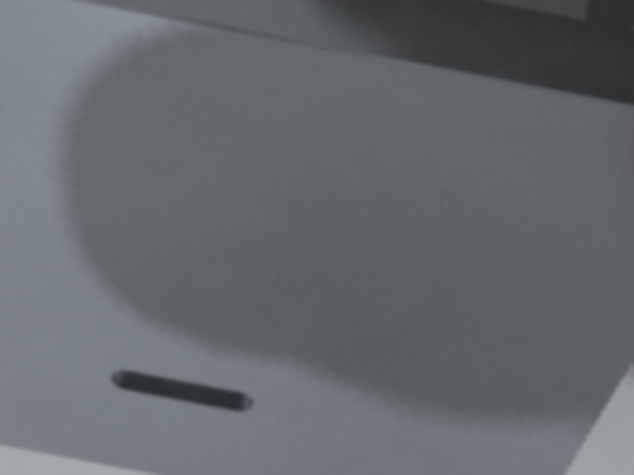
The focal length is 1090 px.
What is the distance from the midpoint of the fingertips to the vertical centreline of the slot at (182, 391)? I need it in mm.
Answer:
59 millimeters
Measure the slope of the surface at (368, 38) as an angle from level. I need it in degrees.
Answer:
90 deg
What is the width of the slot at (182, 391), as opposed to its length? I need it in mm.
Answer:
6 millimeters
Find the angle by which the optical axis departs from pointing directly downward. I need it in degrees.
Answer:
41 deg
